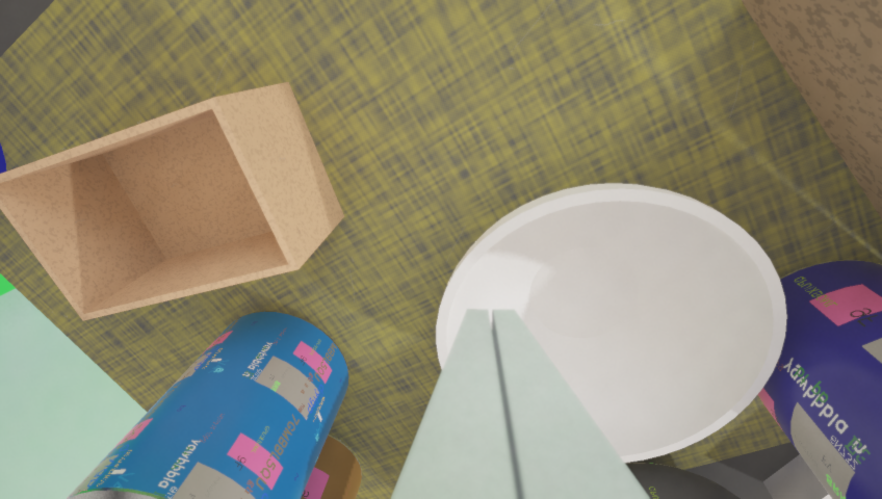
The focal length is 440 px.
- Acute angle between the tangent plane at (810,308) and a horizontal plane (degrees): 90
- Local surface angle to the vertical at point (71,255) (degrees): 0
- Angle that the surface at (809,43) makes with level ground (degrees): 90
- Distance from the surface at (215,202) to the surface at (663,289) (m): 0.21
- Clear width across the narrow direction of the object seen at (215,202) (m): 0.06
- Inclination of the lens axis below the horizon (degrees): 64
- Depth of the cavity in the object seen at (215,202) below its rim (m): 0.05
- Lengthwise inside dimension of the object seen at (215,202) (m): 0.10
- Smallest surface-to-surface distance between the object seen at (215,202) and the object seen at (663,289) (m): 0.05
